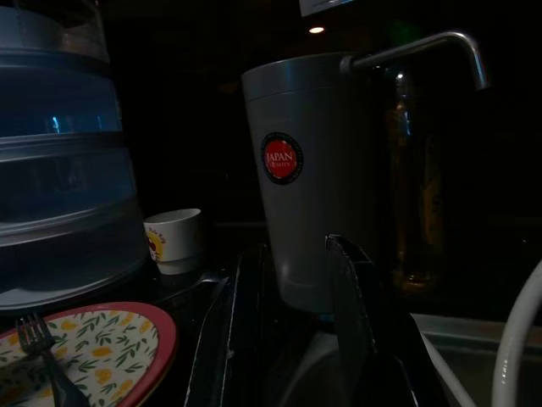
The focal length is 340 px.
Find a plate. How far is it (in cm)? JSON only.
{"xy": [113, 348], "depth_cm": 29.9}
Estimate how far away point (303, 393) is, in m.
0.28
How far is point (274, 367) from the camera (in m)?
0.29
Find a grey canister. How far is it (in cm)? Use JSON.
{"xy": [307, 110], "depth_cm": 29.4}
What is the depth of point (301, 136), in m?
0.30
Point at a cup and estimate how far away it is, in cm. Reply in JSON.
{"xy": [174, 232], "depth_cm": 46.8}
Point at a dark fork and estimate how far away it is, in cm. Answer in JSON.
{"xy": [36, 341], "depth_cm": 32.3}
